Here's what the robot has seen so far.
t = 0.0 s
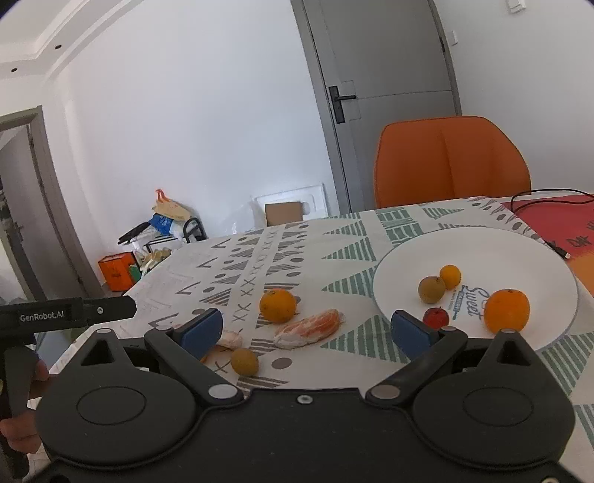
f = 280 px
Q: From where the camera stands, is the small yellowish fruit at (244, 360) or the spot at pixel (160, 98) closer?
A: The small yellowish fruit at (244, 360)
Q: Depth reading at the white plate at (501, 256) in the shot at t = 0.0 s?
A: 25.4 cm
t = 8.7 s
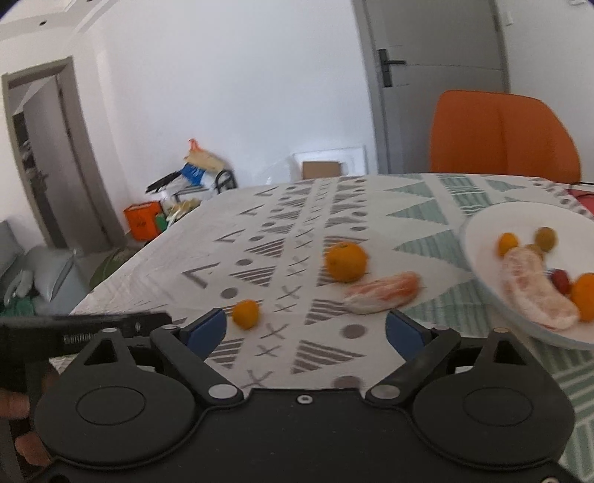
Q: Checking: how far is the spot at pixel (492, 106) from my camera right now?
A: 55.9 cm
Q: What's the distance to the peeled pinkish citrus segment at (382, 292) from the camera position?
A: 20.3 cm
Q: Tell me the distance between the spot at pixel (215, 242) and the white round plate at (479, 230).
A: 32.0 cm
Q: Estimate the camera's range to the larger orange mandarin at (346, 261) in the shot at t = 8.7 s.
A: 23.8 cm
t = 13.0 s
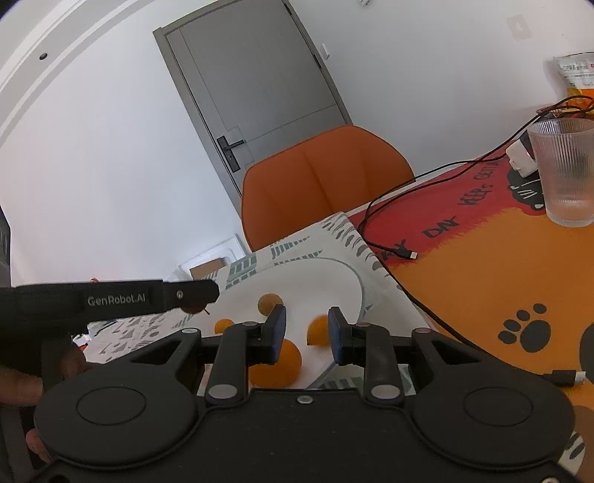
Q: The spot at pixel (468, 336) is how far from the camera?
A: 16.5 cm
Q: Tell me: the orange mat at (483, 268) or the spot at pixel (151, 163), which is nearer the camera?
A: The orange mat at (483, 268)
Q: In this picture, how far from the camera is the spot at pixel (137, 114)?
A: 139.4 cm
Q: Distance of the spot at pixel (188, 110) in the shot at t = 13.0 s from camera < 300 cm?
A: Yep
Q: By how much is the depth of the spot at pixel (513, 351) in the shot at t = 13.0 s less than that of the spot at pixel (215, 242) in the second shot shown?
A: 23.6 cm
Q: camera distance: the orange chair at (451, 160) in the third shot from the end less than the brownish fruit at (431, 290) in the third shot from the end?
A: Nope
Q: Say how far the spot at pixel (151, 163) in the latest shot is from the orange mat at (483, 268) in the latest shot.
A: 180.0 cm
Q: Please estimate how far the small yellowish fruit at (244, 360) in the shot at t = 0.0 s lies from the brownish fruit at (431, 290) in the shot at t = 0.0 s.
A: 18.0 cm
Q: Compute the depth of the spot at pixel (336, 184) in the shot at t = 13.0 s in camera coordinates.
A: 76.1 cm
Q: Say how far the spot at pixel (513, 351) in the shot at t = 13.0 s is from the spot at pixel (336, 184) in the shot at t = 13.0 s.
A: 67.4 cm
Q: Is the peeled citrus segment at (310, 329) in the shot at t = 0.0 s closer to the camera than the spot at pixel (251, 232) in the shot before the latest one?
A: Yep
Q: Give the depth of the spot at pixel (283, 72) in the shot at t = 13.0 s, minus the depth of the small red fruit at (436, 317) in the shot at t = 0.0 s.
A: 124.8 cm
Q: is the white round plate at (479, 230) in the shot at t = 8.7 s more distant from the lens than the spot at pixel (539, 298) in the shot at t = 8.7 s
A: Yep
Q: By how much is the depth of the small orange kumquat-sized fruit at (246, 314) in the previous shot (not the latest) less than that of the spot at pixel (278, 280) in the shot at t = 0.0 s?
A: 13.9 cm
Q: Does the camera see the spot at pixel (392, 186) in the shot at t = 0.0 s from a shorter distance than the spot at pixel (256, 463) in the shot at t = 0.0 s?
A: Nope
